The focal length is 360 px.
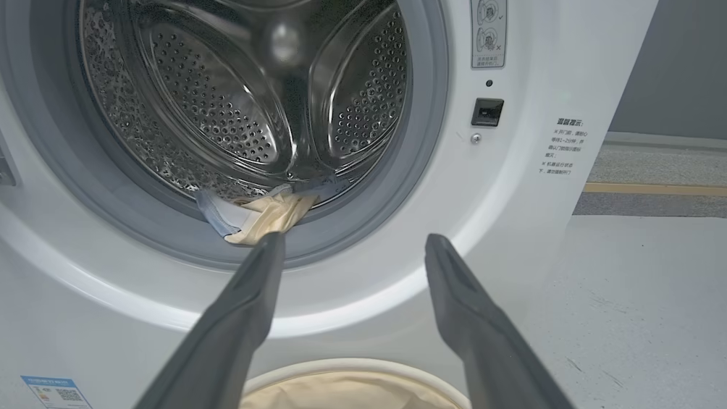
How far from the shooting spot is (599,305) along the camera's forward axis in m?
0.756

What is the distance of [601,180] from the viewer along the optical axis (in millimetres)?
1052

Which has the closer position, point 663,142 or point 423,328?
point 423,328

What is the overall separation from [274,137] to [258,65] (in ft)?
0.387

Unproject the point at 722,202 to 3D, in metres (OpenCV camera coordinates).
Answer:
(1.124, -0.007, 1.068)

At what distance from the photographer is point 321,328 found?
0.379m

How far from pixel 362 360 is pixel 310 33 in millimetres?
452

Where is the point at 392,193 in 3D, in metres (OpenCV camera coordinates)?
(0.025, -0.009, 0.311)

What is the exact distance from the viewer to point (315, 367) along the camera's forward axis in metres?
0.386

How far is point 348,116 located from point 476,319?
1.697 ft

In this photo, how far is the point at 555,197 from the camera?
11.95 inches

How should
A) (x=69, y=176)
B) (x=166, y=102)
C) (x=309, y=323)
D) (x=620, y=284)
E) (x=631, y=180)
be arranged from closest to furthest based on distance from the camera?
(x=69, y=176)
(x=309, y=323)
(x=166, y=102)
(x=620, y=284)
(x=631, y=180)

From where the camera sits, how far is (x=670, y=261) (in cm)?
88.7

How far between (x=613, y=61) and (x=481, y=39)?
0.095 metres

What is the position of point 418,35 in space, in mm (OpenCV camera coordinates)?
(37, -115, 241)

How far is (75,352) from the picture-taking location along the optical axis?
391 mm

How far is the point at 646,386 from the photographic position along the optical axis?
59.9 centimetres

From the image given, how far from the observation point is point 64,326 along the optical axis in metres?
0.363

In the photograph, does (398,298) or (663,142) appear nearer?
(398,298)

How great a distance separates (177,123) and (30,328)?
35.1 centimetres

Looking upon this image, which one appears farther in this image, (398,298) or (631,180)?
(631,180)

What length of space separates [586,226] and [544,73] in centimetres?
92.5

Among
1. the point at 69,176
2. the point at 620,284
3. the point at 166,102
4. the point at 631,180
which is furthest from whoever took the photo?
the point at 631,180
